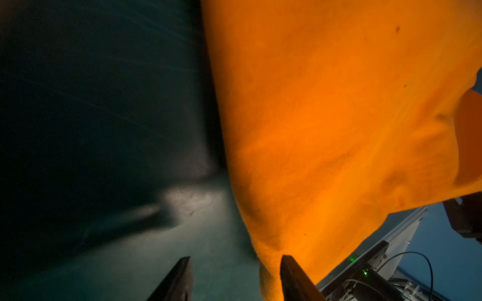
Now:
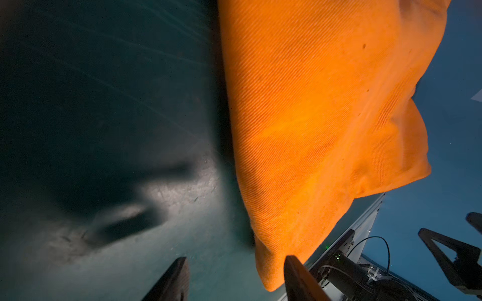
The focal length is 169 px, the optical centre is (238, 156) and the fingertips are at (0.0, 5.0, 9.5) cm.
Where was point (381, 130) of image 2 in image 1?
[424, 130]
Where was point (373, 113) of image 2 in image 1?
[411, 111]
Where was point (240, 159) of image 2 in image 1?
[232, 172]
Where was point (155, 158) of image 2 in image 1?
[142, 173]
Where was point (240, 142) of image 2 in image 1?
[231, 153]
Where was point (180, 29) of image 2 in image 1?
[160, 34]
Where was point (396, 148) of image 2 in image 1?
[448, 152]
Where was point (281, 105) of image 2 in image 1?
[279, 110]
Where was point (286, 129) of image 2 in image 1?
[287, 138]
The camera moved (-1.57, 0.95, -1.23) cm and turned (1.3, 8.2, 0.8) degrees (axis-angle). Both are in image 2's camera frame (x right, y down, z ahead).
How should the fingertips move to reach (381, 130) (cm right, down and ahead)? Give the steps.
Match in image 1: (424, 130)
Lens distortion: small
Without the rotation = (424, 130) rotated by (-1.3, -8.2, -0.8) degrees = (377, 135)
Parallax in y = 135 - 130 = 5 px, too small to triangulate
Depth: about 21.1 cm
Right of the camera: about 18.0 cm
Down from the camera: about -3.1 cm
Offset = (right, down, depth) - fingertips = (18.0, -3.1, 21.1) - (0.0, 5.0, 9.5) = (18.0, -8.1, 11.6) cm
Between the fingers? no
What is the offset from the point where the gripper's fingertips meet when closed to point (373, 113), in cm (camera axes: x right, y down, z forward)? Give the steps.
Match in image 1: (411, 111)
Lens distortion: small
Without the rotation = (411, 111) rotated by (-1.3, -8.2, -0.8) degrees = (366, 118)
Parallax in x = 366 - 373 = -7 px, too small to triangulate
Depth: about 17.5 cm
Right of the camera: about 14.0 cm
Down from the camera: about -4.2 cm
Offset = (right, down, depth) - fingertips = (14.0, -4.2, 17.5) - (0.0, 5.0, 9.5) = (14.0, -9.2, 8.0) cm
Between the fingers? no
